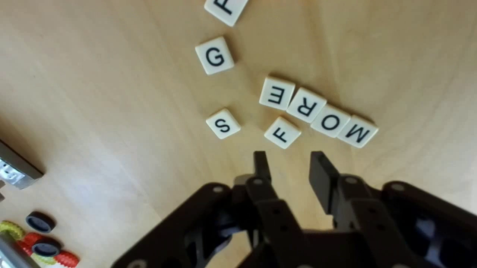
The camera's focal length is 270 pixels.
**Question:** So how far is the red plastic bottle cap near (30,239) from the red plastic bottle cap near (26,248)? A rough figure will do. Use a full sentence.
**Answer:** A string stretched from the red plastic bottle cap near (30,239) to the red plastic bottle cap near (26,248) would measure 0.02 m.

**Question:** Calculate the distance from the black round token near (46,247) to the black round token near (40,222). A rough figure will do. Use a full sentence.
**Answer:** The real-world distance between the black round token near (46,247) and the black round token near (40,222) is approximately 0.05 m.

